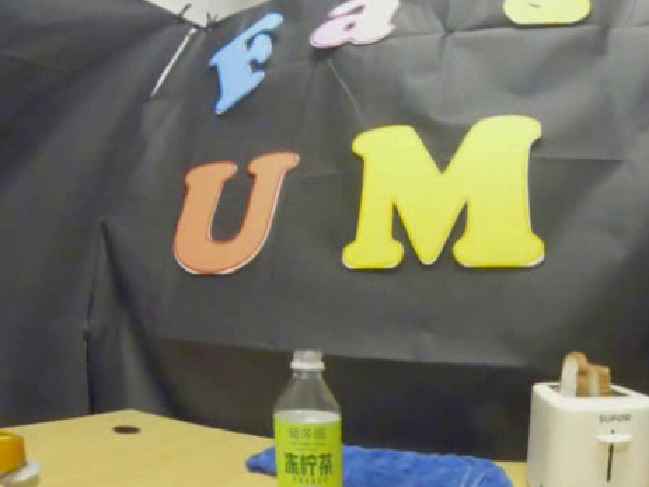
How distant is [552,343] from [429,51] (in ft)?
2.47

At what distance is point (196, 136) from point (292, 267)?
24.17 inches

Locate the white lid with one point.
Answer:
(16,477)

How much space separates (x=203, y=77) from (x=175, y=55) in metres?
0.38

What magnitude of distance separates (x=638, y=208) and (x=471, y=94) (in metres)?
0.42

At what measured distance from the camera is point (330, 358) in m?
0.75

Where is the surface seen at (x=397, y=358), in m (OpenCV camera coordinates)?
(0.113, 0.208, 0.693)

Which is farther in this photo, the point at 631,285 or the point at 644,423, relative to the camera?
the point at 631,285

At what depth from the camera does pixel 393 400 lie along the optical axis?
685 millimetres

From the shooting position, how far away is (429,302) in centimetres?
70.5

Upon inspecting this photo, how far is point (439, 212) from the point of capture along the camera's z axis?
0.75 m

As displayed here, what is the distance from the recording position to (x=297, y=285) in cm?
83.5

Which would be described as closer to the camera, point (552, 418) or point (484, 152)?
point (552, 418)

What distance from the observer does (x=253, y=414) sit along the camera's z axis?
31.92 inches

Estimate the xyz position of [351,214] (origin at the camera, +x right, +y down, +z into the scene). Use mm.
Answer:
(48, -62, 842)

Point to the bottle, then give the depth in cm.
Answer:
[307,448], 34.9 cm

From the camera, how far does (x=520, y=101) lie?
2.467ft

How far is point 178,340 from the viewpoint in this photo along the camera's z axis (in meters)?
0.95
